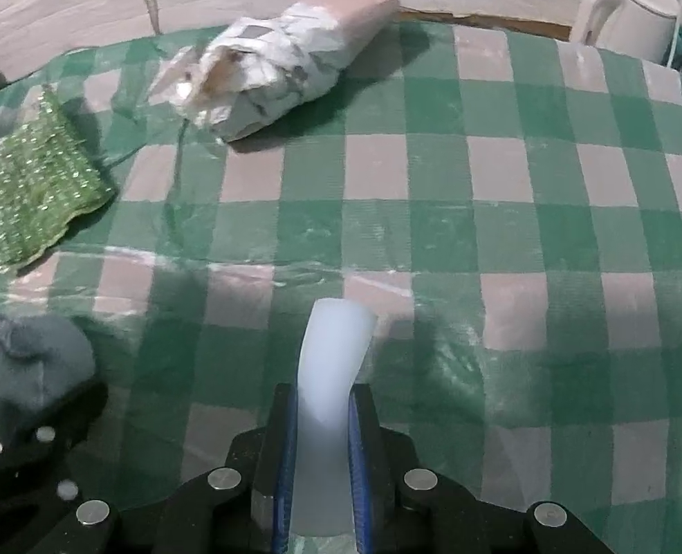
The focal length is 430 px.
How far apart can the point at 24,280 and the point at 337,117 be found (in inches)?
7.37

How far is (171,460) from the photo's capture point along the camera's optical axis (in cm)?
15.4

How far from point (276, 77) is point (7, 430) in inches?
6.85

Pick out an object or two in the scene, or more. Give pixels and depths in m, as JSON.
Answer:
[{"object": "white kettle", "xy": [624, 12], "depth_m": 0.437}]

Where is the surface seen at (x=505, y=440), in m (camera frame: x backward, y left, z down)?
(-0.148, -0.064, 0.062)

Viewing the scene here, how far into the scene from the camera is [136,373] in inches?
6.64

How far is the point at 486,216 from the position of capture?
18.2cm

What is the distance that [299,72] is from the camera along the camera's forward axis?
17.4cm

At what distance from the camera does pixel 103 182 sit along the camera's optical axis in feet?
0.645

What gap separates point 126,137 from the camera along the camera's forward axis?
21.3 centimetres

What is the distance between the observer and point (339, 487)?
0.358 ft

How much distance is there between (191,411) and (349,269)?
0.089 m

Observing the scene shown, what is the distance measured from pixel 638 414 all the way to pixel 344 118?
0.194m

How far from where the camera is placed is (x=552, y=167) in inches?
7.29

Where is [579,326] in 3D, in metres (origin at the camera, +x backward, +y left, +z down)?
(-0.161, -0.101, 0.020)

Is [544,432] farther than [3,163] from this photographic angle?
No

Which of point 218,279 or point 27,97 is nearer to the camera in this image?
point 218,279

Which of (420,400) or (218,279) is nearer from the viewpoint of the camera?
(420,400)
